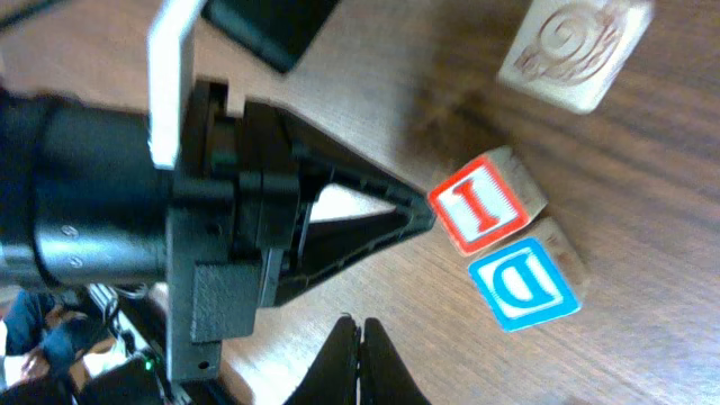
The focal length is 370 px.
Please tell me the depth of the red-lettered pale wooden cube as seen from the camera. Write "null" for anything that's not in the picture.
0.133 m

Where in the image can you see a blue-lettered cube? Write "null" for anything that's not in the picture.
(523, 289)

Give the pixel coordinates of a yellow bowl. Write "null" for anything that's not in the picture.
null

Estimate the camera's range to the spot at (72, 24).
0.397 m

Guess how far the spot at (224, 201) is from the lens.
0.082 m

